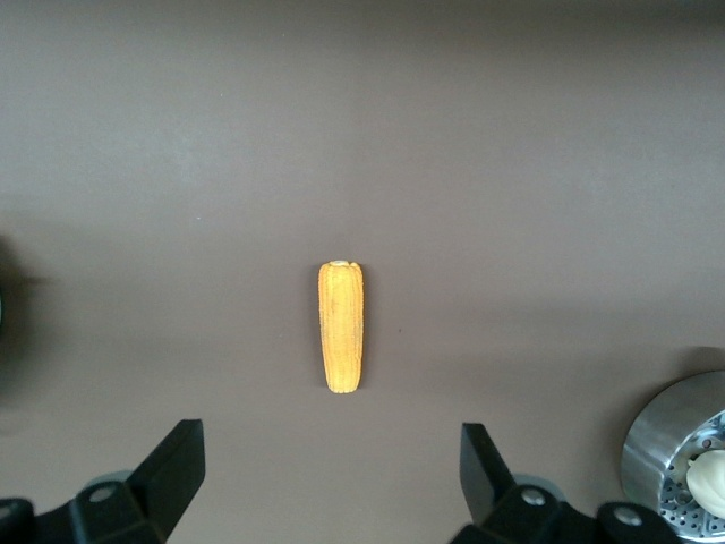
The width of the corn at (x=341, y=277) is 4.8 cm.
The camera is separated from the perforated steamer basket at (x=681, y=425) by 47.8 cm.
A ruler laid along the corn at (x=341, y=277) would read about 15.8 cm.
